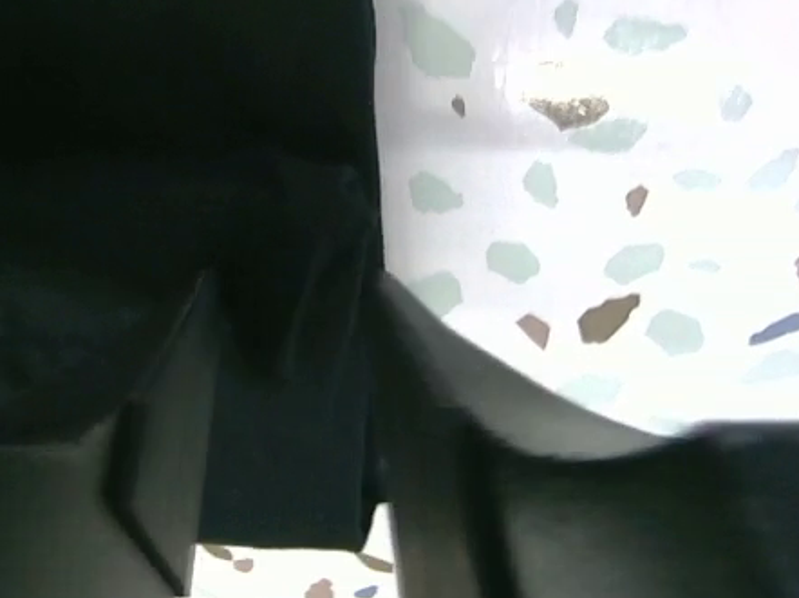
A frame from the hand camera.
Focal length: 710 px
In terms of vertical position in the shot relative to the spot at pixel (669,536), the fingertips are further up.
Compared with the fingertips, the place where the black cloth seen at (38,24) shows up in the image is higher.
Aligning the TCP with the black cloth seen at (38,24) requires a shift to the left.
